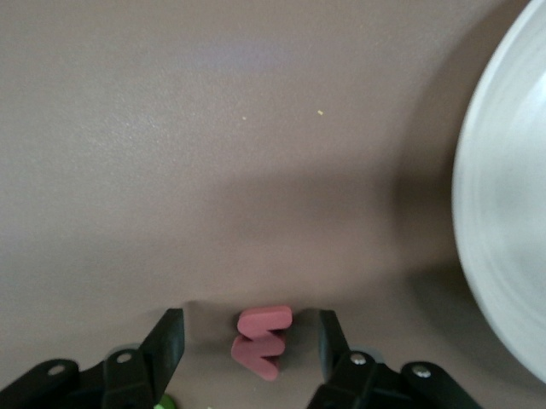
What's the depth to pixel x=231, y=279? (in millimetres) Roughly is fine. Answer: 158 millimeters, roughly.
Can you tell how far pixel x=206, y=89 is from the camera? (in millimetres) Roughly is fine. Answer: I'd say 146 millimeters.
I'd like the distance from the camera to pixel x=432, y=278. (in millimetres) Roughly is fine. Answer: 152 millimeters or so.
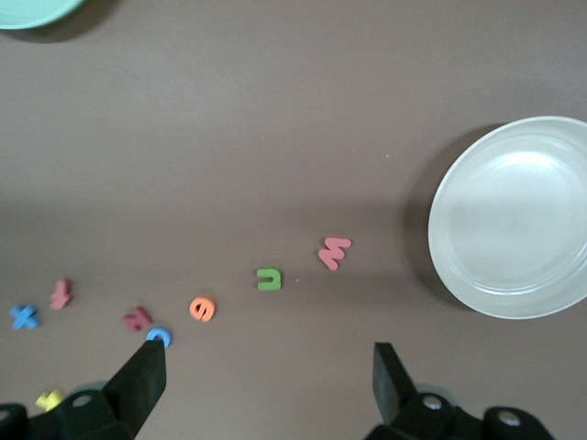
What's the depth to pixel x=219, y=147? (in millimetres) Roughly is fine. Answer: 348 millimeters, roughly.
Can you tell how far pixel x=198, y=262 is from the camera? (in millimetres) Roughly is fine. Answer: I'd say 374 millimeters.
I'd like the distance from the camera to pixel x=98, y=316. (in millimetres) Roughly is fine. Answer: 389 millimeters or so.
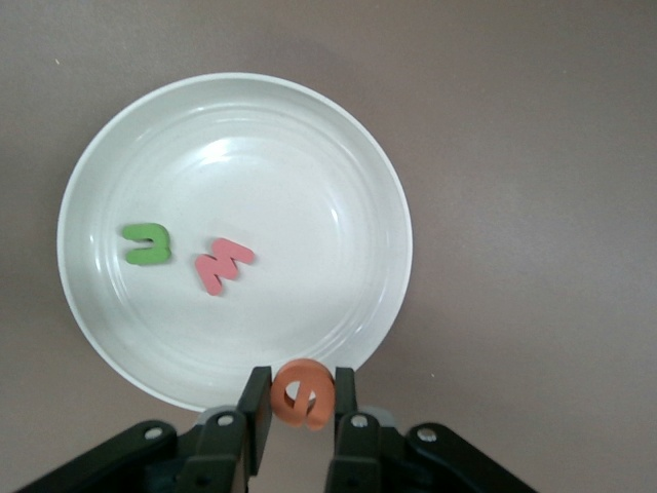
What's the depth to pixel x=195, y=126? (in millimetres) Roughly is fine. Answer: 227 millimeters, roughly.
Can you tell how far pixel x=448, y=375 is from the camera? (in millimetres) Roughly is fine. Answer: I'd say 289 millimeters.
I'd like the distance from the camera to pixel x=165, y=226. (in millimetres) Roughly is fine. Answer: 237 millimeters or so.
